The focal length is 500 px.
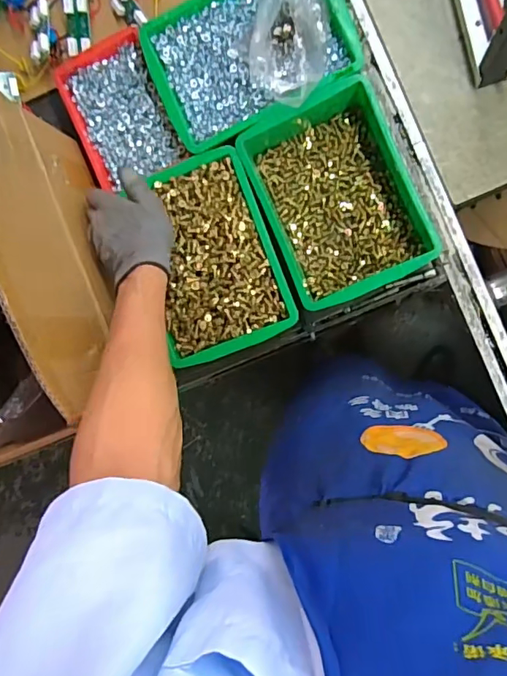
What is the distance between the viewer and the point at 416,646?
22.9cm

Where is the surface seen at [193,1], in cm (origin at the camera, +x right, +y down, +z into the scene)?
(-7.7, -43.5, 64.5)

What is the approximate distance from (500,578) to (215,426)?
126.1cm

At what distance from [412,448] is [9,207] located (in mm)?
452

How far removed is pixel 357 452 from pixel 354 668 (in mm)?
283

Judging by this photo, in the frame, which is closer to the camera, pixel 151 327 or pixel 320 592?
pixel 320 592

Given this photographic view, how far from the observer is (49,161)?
26.10 inches

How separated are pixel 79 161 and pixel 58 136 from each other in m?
0.042

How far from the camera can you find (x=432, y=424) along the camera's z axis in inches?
21.56

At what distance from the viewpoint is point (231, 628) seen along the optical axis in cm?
23.2

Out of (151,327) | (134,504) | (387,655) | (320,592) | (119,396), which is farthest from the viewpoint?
(151,327)

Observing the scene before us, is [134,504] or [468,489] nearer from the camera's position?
[134,504]

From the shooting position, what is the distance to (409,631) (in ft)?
0.780

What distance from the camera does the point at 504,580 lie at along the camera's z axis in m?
0.281

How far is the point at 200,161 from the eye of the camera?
64.4 cm

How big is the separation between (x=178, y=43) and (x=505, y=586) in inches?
27.00

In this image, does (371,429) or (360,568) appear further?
(371,429)

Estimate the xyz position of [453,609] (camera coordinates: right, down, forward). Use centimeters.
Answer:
(10.0, 13.6, 25.1)

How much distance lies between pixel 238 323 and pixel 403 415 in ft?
0.754

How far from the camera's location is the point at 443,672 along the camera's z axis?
0.215 meters

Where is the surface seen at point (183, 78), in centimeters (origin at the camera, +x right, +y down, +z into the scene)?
(-9.2, -34.2, 66.0)

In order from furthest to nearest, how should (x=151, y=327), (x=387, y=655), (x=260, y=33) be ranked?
1. (x=260, y=33)
2. (x=151, y=327)
3. (x=387, y=655)

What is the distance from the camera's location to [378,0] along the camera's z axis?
26.16 inches
